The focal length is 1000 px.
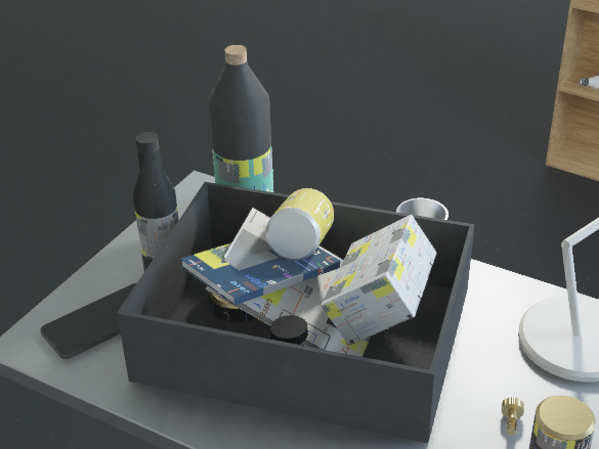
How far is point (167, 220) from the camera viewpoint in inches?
55.98

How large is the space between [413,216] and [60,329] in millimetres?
514

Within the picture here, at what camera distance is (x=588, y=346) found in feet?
4.350

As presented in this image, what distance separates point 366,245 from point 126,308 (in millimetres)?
327

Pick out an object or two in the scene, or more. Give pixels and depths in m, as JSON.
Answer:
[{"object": "box", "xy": [380, 280], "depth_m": 1.207}, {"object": "bolt", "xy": [512, 412], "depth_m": 1.232}, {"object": "bottle", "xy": [153, 198], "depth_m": 1.396}]

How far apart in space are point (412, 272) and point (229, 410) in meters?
0.291

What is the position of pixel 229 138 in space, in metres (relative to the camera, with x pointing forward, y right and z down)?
(1.435, -0.100, -0.123)

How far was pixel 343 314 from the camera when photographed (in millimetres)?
1244

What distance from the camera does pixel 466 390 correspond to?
1.292m

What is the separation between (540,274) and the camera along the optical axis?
2903 mm

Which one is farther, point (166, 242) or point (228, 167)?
point (228, 167)

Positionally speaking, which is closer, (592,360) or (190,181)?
(592,360)

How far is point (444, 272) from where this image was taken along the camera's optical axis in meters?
1.436

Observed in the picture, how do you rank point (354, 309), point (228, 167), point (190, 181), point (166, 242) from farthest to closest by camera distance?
point (190, 181) > point (228, 167) > point (166, 242) > point (354, 309)

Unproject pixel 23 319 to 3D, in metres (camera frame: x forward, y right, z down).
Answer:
(1.422, -0.390, 0.134)

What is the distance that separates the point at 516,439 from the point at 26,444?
1552 mm

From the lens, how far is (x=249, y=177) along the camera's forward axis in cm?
147.4

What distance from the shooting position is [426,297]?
143.6 cm
